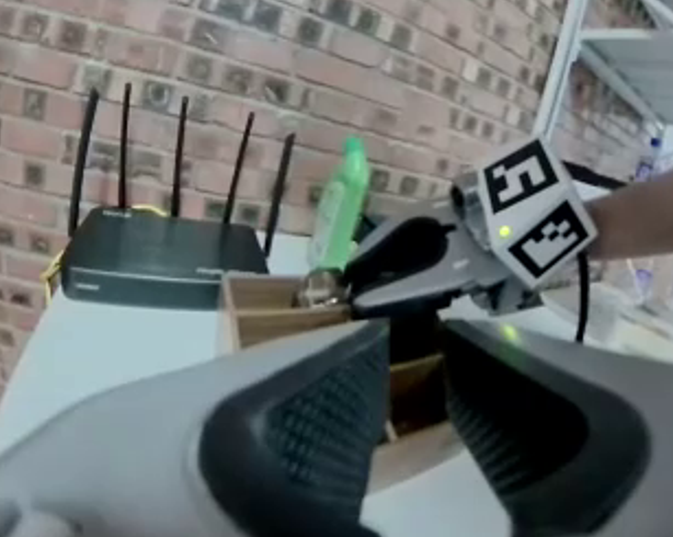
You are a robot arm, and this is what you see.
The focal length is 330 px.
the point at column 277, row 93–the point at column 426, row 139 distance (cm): 34.0
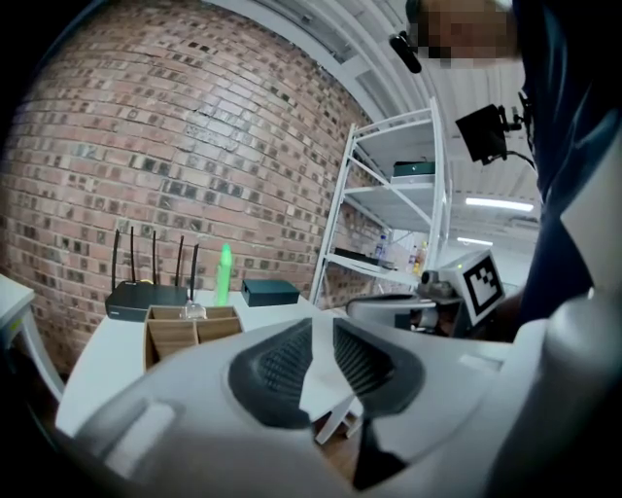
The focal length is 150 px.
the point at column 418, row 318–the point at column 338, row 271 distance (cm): 95.8
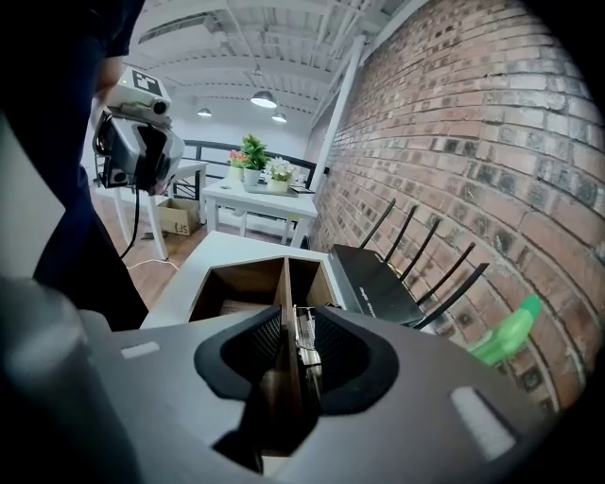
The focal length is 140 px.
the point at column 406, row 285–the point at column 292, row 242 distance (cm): 59.1
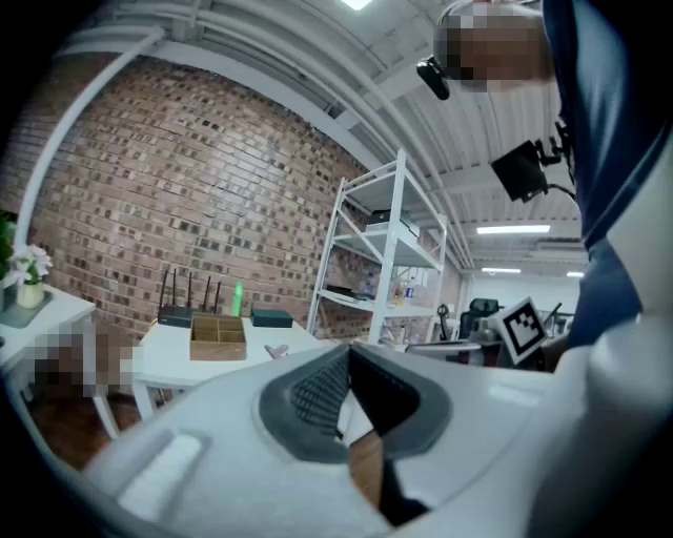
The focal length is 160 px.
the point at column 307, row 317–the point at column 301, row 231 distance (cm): 65.3
